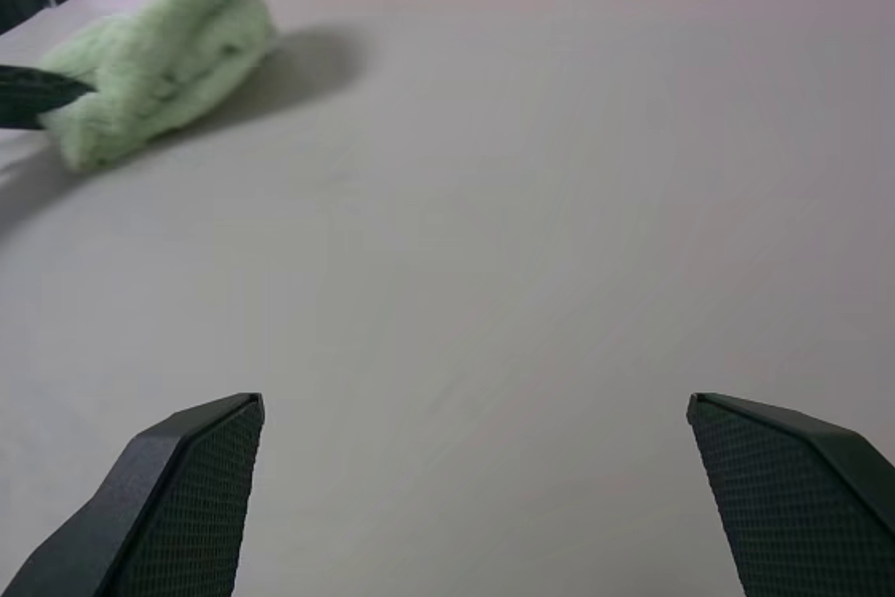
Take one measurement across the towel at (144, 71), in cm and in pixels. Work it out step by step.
True size ~ 14.1 cm
Opposite edges: (47, 130), (264, 0)
Apparent size = sqrt((264 - 47)**2 + (130 - 0)**2) = 253 px
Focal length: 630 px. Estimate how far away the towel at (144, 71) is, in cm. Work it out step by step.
Distance = focal length * true size / apparent size = 630 * 14.1 / 253 = 35.1 cm
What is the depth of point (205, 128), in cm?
35.0
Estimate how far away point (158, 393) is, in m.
0.22
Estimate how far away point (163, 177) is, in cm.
32.5
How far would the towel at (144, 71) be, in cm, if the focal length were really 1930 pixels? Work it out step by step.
Distance = focal length * true size / apparent size = 1930 * 14.1 / 253 = 107.6 cm
